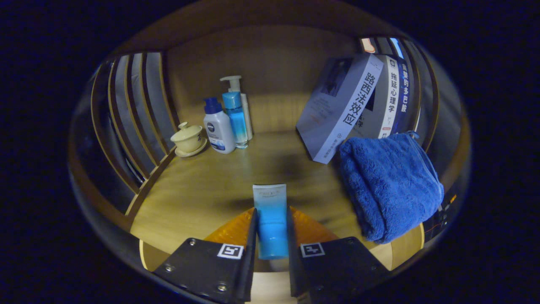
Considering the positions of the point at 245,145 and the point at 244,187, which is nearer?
the point at 244,187

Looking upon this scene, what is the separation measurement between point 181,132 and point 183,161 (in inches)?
3.02

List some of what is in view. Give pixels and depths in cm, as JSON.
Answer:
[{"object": "lidded cream cup", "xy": [188, 138], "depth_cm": 25.1}, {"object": "folded blue towel", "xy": [390, 185], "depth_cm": 10.5}, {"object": "wooden countertop", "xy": [198, 190], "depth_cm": 20.0}, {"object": "white lotion bottle", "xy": [218, 126], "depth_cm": 23.8}, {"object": "blue pump bottle", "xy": [235, 116], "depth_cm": 25.3}]

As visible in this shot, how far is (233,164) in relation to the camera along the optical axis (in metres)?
0.256

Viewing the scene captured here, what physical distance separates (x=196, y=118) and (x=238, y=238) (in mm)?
345

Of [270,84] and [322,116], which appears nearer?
[322,116]

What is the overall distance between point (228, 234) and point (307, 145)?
232 millimetres

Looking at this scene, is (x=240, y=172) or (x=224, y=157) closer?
(x=240, y=172)

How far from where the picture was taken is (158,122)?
0.233m

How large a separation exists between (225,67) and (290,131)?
0.252 m

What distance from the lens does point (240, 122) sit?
0.266 m

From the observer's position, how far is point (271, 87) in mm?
283

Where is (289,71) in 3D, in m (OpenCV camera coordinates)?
(0.037, -0.226, 0.260)

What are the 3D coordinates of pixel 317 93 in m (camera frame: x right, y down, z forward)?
(0.100, -0.169, 0.274)

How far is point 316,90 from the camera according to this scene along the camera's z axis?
0.278 m

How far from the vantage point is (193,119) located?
0.312 metres

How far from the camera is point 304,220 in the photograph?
10.7 cm

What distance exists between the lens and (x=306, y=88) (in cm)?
29.0
